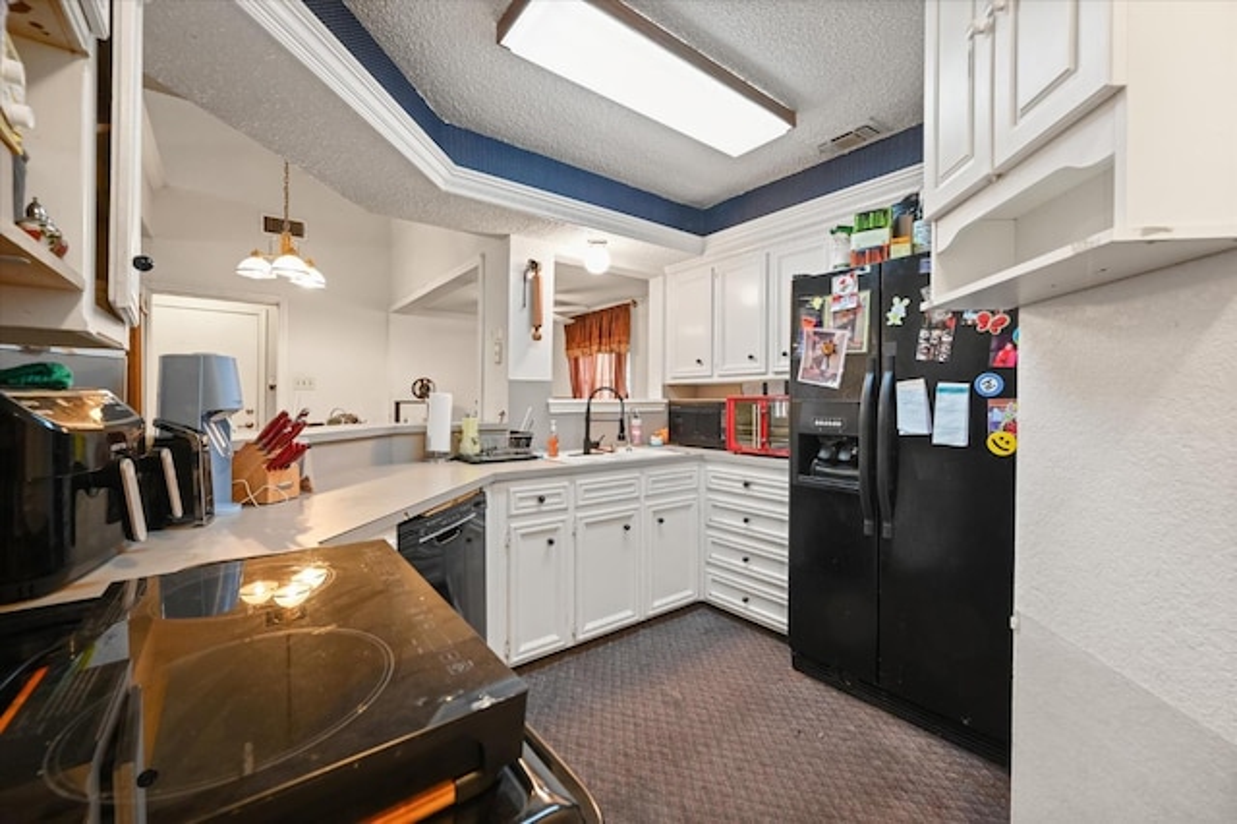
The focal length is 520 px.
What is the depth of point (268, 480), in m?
1.621
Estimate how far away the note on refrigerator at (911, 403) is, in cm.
185.4
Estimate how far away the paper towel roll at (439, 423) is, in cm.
259.8
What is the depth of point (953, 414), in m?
1.753
